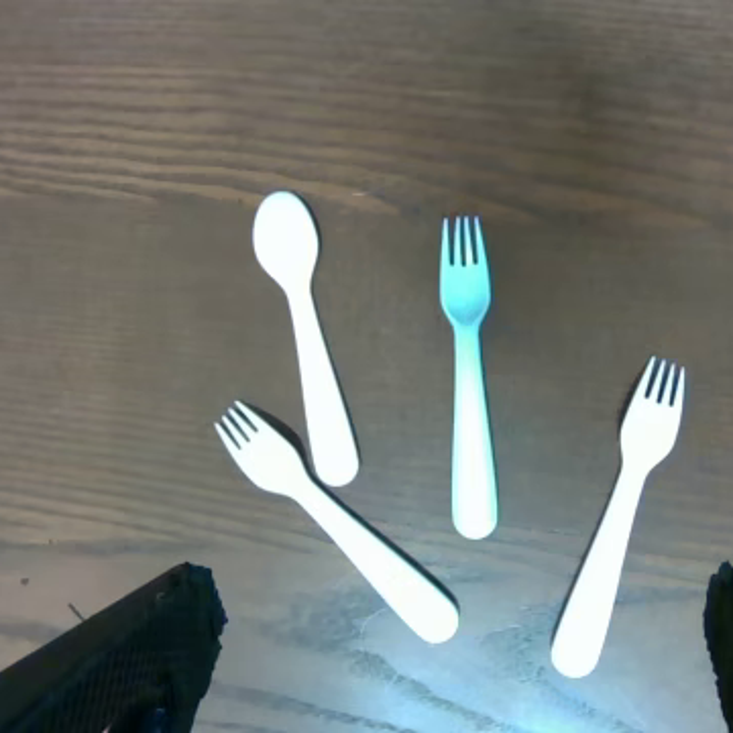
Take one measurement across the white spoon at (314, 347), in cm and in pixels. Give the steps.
Actual size ≈ 15.8 cm
Opposite edges: (273, 195), (350, 480)
Apparent size = √((350 − 273)² + (480 − 195)²) = 295 px
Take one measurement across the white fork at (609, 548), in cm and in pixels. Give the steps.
Actual size ≈ 16.0 cm
Opposite edges: (568, 674), (671, 363)
Apparent size = √((671 − 568)² + (674 − 363)²) = 328 px
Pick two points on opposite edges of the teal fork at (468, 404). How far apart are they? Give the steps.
Actual size ≈ 16.5 cm
Opposite edges: (463, 216), (472, 538)
Apparent size = √((472 − 463)² + (538 − 216)²) = 322 px
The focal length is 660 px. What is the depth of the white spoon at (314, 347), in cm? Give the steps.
Distance from the camera = focal length × actual size / apparent size = 660 × 15.8 / 295 = 35.3 cm
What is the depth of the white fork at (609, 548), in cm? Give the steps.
Distance from the camera = focal length × actual size / apparent size = 660 × 16.0 / 328 = 32.2 cm
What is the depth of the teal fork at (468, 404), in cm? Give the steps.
Distance from the camera = focal length × actual size / apparent size = 660 × 16.5 / 322 = 33.8 cm
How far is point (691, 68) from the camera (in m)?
0.35
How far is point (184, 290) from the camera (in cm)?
35.6
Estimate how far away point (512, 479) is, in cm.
33.1
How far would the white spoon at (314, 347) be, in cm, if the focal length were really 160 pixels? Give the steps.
Distance from the camera = focal length × actual size / apparent size = 160 × 15.8 / 295 = 8.6 cm
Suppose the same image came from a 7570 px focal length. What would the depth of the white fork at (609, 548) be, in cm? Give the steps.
Distance from the camera = focal length × actual size / apparent size = 7570 × 16.0 / 328 = 369.3 cm
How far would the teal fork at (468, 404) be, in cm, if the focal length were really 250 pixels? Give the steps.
Distance from the camera = focal length × actual size / apparent size = 250 × 16.5 / 322 = 12.8 cm
